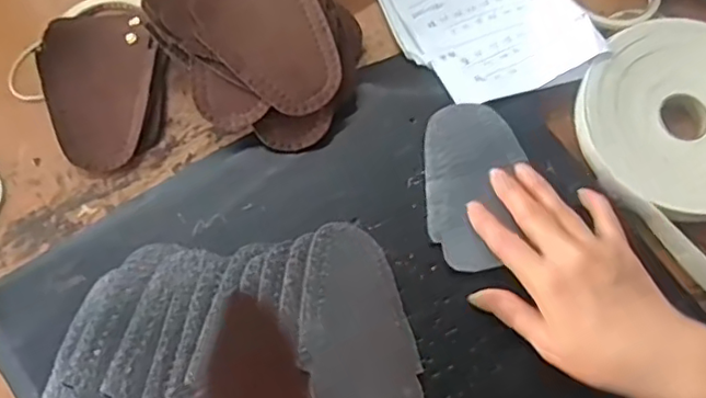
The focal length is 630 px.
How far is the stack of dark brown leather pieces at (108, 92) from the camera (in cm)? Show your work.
Opposite edges: (100, 10), (100, 176)
Real size: about 13.1 cm
Size in the image = 176 - 10 = 166 px
Depth = focal length * real size / size in the image = 630 * 13.1 / 166 = 49.7 cm
